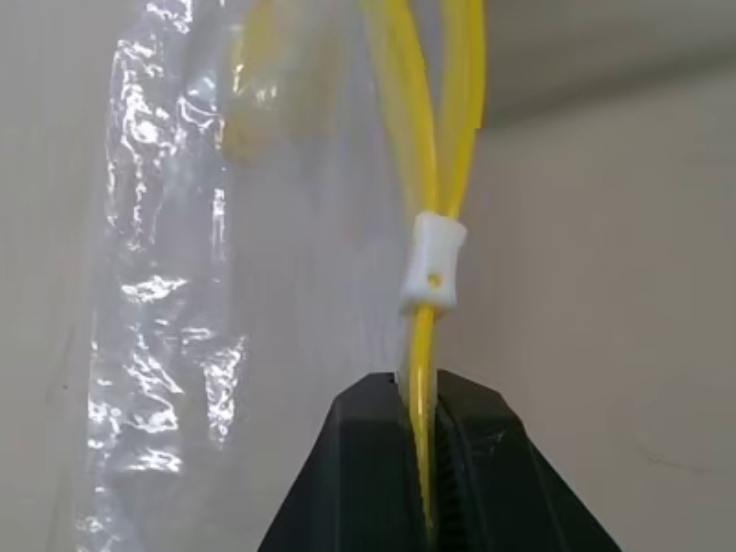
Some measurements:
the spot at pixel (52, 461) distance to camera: 20.7 cm.
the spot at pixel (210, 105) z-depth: 21.2 cm.
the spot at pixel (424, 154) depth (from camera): 10.0 cm.
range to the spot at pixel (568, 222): 13.1 cm.
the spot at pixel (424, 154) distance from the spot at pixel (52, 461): 16.3 cm.
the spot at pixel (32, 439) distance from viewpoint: 21.9 cm.
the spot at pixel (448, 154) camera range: 10.2 cm.
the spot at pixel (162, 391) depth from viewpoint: 18.0 cm.
